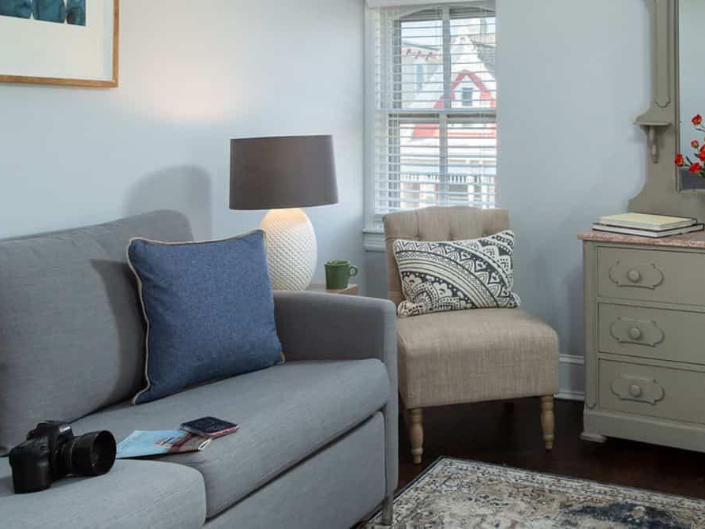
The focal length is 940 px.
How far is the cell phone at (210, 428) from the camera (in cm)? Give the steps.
Edge pixels: (181, 424), (236, 431)
Physical size parallel to the image plane ~ 12.5 cm
Apparent size = sqrt((236 - 181)**2 + (431 - 424)**2) = 55 px
Distance from the camera = focal length * physical size / apparent size = 940 * 12.5 / 55 = 213.6 cm
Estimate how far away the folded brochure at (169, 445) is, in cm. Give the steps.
Edge pixels: (116, 445), (212, 439)
Physical size parallel to the image plane ~ 20.6 cm
Apparent size = sqrt((212 - 116)**2 + (445 - 439)**2) = 96 px
Distance from the camera = focal length * physical size / apparent size = 940 * 20.6 / 96 = 201.7 cm
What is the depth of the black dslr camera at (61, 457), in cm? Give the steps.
Edge pixels: (9, 465), (115, 437)
Physical size parallel to the image plane ~ 20.7 cm
Apparent size = sqrt((115 - 9)**2 + (465 - 437)**2) = 110 px
Distance from the camera = focal length * physical size / apparent size = 940 * 20.7 / 110 = 176.9 cm
